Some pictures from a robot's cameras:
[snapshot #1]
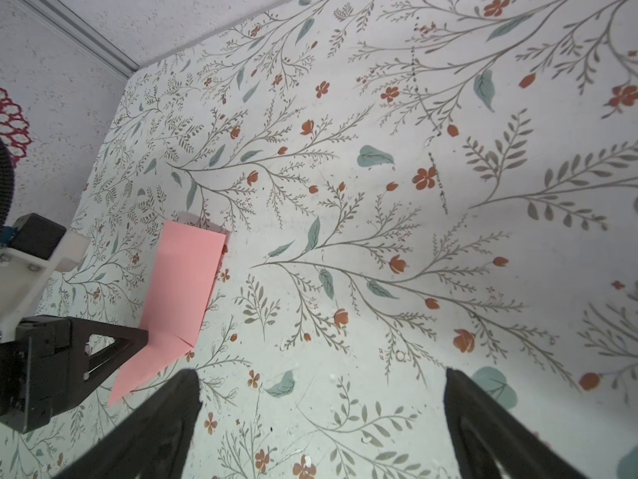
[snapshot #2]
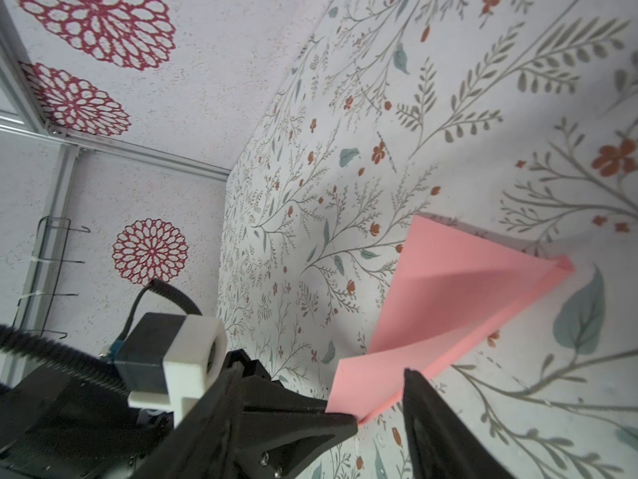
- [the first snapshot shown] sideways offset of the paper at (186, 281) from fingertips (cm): 14.2 to the left
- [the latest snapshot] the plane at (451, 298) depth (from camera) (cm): 15.4
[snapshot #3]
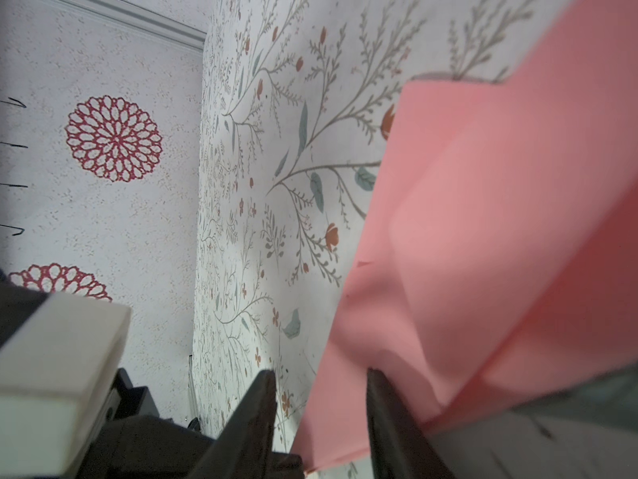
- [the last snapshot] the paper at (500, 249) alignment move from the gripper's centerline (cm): 4.0 to the right; 5.8 up
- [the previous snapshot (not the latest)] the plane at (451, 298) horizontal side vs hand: right
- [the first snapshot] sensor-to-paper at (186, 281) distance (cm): 28.4
